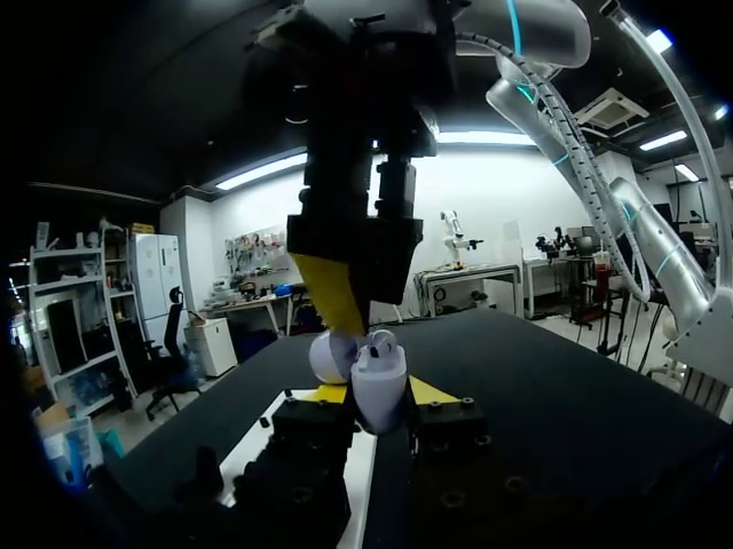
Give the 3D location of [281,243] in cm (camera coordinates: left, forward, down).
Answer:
(141.9, 311.2, -62.5)

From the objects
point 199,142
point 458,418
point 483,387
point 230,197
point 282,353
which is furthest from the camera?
point 230,197

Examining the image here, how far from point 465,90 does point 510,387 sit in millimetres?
3636

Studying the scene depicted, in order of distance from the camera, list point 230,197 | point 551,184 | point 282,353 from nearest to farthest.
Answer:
point 282,353 < point 551,184 < point 230,197

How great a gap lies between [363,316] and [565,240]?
11.675 feet

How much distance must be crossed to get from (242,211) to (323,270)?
3.960 meters

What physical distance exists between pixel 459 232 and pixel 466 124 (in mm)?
1644

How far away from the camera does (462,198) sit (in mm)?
2982

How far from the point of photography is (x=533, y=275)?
9.769 feet

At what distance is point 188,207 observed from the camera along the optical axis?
8.648 feet

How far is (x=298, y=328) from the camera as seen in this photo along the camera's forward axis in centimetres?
279.2

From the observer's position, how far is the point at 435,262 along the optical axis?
3.023 meters

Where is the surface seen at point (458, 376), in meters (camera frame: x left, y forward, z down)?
(-0.113, 0.333, 0.134)

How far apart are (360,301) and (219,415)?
0.356 m

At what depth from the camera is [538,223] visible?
291.6 centimetres

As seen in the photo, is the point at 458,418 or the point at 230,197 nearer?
the point at 458,418

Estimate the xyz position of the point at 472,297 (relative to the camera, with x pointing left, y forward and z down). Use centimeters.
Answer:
(-113.4, 293.8, 12.7)

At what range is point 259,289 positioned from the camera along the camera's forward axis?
3.165 meters

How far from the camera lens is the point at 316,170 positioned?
0.070 meters

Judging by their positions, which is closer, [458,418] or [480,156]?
[458,418]

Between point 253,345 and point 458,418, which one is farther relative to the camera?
point 253,345

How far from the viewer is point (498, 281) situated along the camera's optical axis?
9.694 feet

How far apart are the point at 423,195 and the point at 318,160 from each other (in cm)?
321.9
